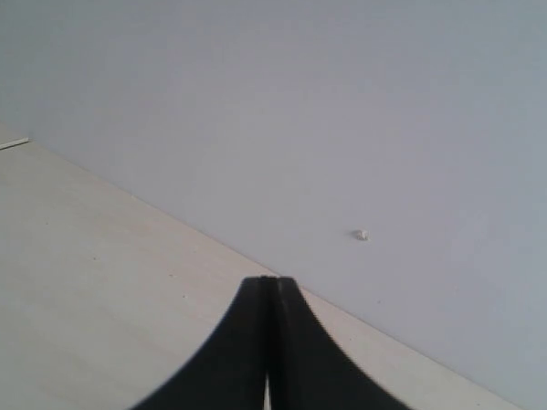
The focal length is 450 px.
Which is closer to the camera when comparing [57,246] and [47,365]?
[47,365]

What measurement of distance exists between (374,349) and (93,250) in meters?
0.41

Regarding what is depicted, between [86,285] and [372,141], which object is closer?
[86,285]

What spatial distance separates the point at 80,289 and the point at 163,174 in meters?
0.25

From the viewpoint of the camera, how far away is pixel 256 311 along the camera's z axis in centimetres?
9.6

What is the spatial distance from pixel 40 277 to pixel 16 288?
2.9 cm

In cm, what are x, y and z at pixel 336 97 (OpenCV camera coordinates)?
(8.2, -14.0, 58.1)

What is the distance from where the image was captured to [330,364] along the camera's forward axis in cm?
7.8

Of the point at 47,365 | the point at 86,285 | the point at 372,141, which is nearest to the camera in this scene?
the point at 47,365

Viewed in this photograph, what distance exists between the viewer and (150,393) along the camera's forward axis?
394 millimetres

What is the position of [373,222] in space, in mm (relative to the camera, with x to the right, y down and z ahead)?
(143, 24, 642)

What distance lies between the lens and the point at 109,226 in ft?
1.93

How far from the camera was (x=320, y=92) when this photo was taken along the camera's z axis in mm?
582

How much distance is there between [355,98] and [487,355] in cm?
44.0

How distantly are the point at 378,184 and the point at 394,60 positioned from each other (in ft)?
0.54

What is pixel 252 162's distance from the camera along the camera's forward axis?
63.6 cm

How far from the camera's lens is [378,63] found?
55.6 cm

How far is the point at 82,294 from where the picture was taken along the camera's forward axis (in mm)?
455

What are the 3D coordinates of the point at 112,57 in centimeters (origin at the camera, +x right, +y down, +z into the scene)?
(-22.0, -20.2, 60.9)

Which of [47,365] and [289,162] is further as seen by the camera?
[289,162]

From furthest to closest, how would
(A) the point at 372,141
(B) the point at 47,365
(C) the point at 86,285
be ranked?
(A) the point at 372,141, (C) the point at 86,285, (B) the point at 47,365

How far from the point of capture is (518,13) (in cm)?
51.1

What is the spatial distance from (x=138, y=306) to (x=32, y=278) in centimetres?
10.6
